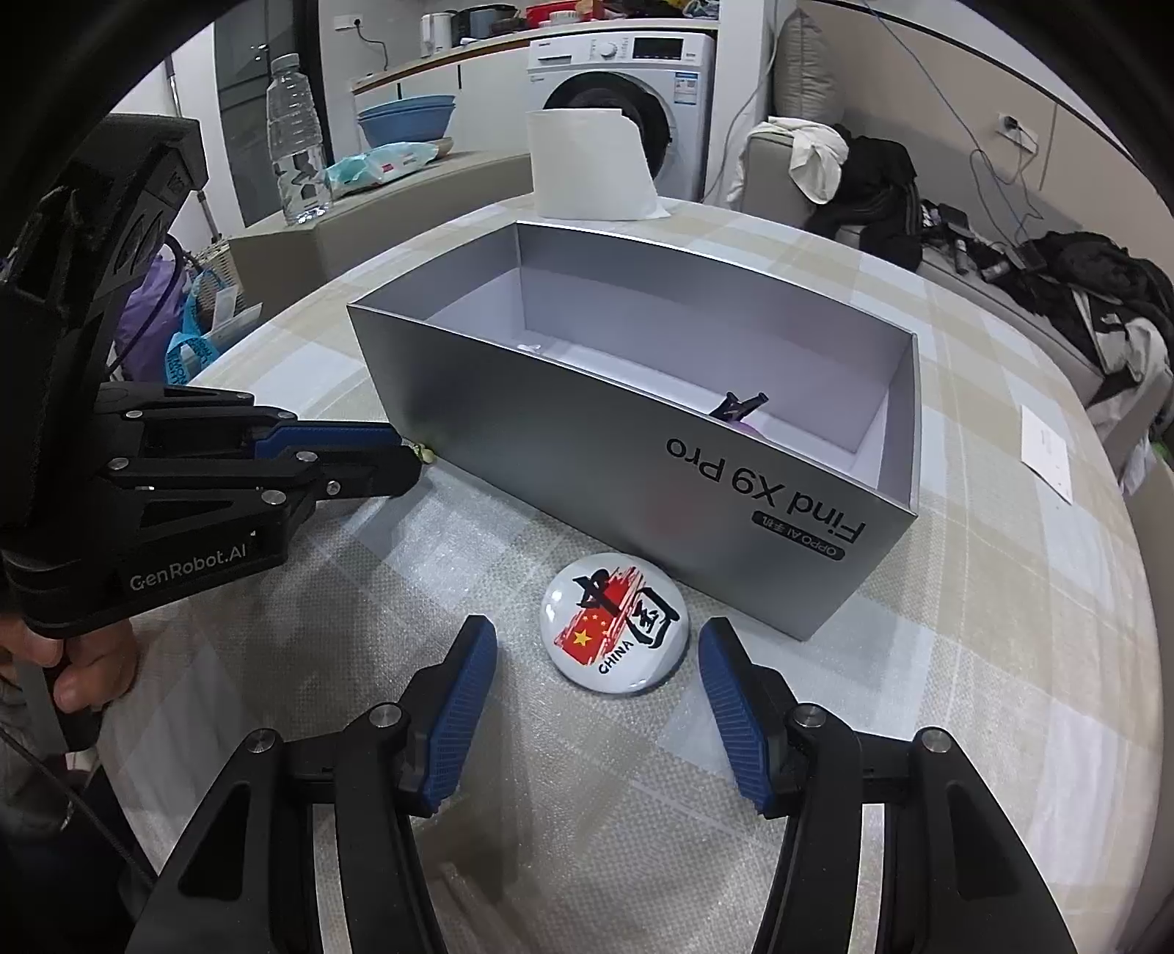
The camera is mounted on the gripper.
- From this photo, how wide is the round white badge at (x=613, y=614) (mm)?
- 41mm.
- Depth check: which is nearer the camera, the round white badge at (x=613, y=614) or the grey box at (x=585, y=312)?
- The round white badge.
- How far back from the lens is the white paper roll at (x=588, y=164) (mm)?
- 333mm.
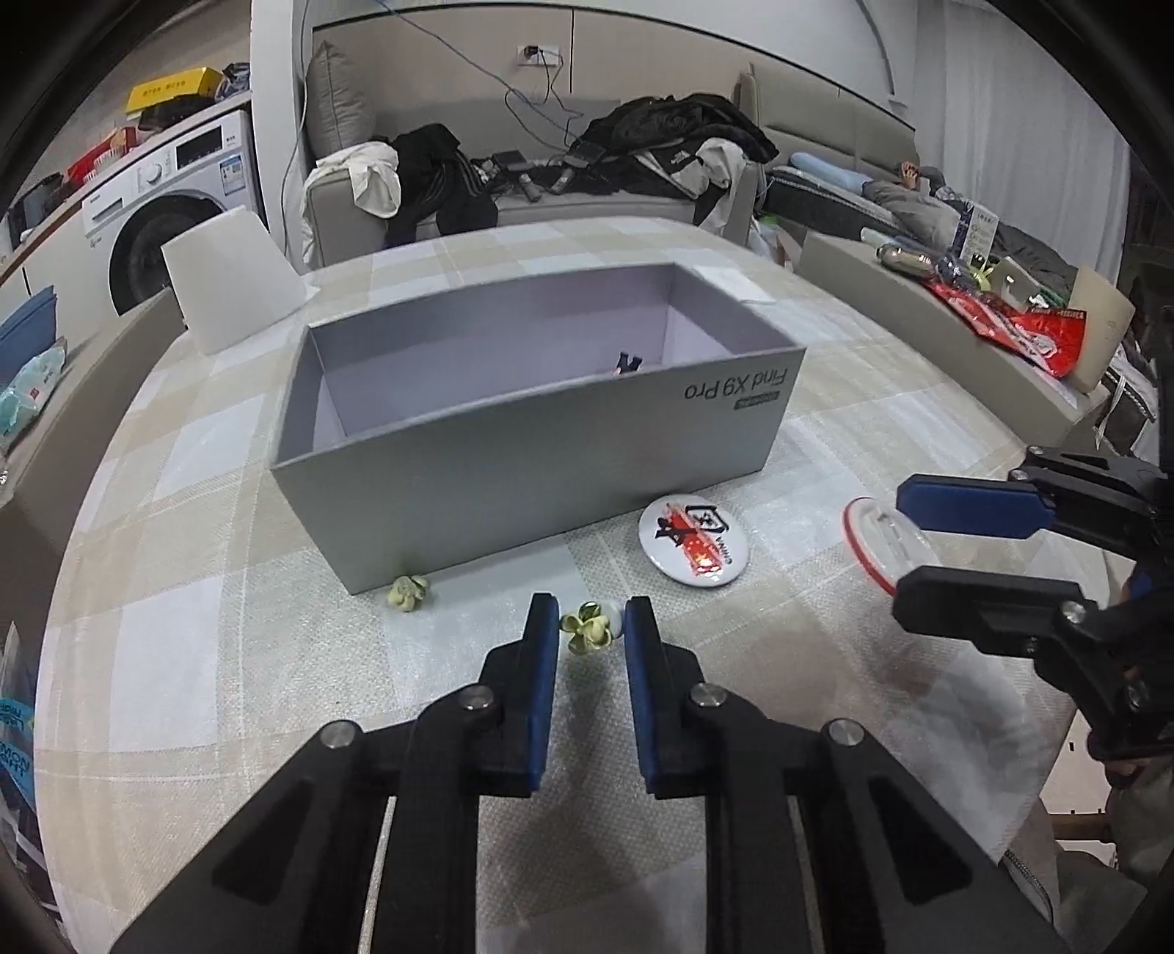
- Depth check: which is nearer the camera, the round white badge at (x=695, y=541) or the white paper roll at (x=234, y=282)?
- The round white badge.
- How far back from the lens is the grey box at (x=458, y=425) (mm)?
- 115mm.
